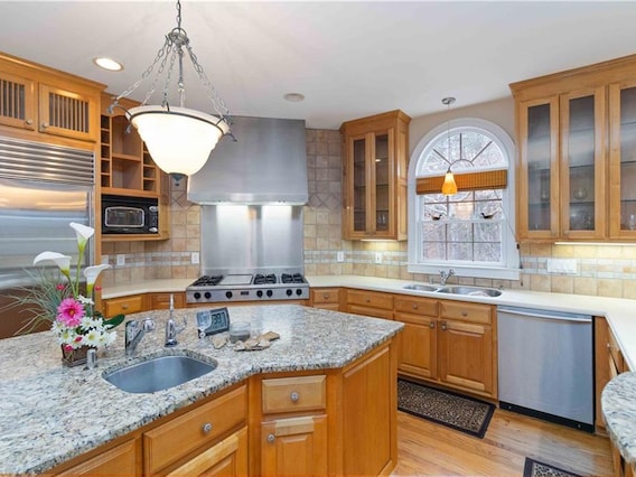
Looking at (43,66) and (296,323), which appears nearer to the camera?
(296,323)

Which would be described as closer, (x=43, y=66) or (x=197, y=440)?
(x=197, y=440)

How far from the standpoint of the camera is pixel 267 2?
5.65 feet

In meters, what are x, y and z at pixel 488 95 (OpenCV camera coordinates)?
(1.55, -1.29, 2.94)

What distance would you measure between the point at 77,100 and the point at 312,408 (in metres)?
2.98

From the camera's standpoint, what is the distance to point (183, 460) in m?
1.08

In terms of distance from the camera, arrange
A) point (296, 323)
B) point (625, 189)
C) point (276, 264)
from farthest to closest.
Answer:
point (276, 264)
point (625, 189)
point (296, 323)

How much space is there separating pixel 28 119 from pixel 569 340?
423cm

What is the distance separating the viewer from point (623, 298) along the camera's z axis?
251 centimetres

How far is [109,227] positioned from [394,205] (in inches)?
108

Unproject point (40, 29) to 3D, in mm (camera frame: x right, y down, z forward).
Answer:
(-1676, -1264, 2003)

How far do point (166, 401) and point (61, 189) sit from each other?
237 centimetres

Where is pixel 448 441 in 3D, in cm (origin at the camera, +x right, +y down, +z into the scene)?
(90, 139, 223)

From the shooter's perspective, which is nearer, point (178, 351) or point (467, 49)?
point (178, 351)

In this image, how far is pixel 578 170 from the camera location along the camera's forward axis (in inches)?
97.8

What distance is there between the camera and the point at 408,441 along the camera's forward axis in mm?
2232

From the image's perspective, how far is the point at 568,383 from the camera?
7.52ft

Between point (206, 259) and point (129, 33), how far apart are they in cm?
234

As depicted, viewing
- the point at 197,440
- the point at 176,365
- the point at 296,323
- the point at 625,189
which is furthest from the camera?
the point at 625,189

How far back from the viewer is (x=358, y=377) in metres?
1.52

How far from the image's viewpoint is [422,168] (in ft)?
11.6

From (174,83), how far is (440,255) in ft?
9.84

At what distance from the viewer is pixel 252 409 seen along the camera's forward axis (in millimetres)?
1317
